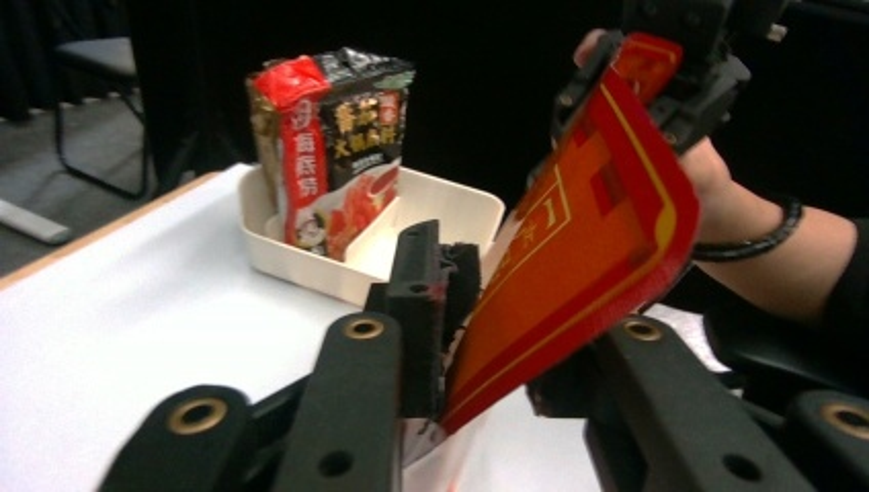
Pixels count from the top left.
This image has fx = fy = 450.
Looking at the packet @ (326, 97), how wide is it?
[A] 7.8 cm
[B] 13.7 cm
B
Estimate the camera's range to the packet @ (326, 97).
[A] 54.7 cm
[B] 82.5 cm
[C] 36.2 cm
C
